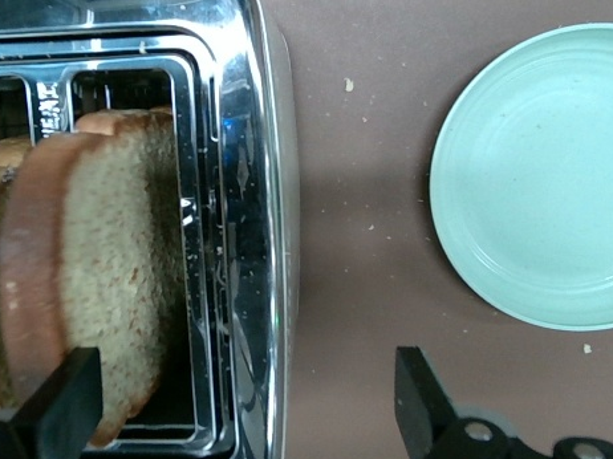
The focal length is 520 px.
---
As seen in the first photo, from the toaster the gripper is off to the right.
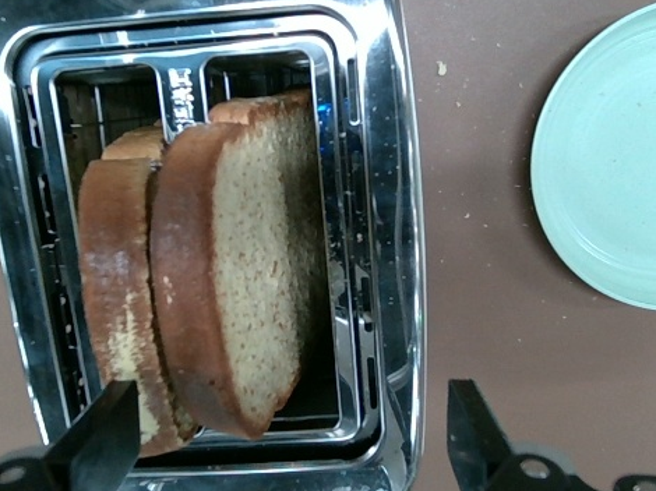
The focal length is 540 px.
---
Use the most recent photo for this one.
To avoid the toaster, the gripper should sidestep right.
